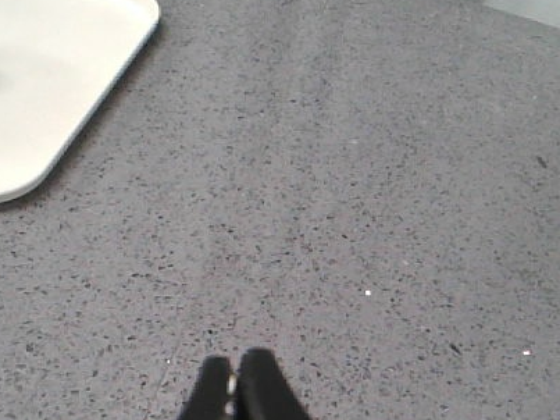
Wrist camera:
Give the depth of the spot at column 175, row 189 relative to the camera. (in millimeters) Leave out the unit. 360
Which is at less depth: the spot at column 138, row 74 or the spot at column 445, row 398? spot at column 445, row 398
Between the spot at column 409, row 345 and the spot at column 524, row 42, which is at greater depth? spot at column 524, row 42
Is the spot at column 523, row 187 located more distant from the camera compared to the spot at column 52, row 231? Yes.
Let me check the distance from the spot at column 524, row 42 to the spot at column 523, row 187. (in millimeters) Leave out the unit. 180
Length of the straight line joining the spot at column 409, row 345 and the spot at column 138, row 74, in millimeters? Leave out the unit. 229
